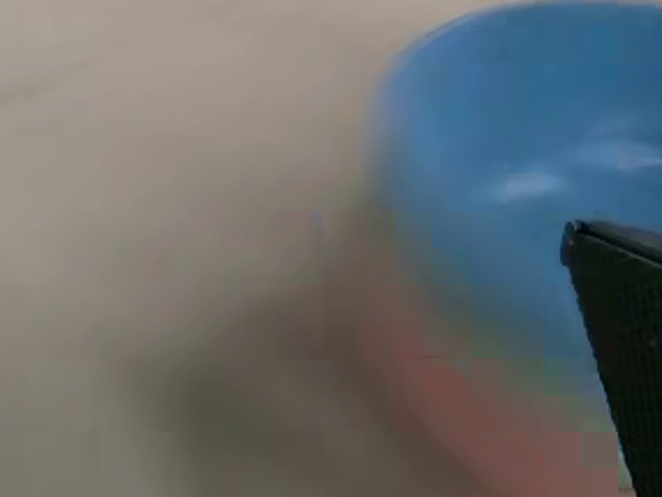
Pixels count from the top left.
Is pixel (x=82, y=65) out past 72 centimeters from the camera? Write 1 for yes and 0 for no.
0

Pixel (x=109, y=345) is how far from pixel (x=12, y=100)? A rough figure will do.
~14 centimeters.

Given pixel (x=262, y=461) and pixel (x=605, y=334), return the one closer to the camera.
Pixel (x=605, y=334).

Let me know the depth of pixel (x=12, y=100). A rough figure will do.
~34 centimeters.

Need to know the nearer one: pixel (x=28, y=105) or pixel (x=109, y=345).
Pixel (x=109, y=345).

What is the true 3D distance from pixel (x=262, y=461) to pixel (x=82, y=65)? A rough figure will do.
~22 centimeters.

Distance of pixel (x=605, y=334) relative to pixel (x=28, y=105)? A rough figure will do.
~29 centimeters.

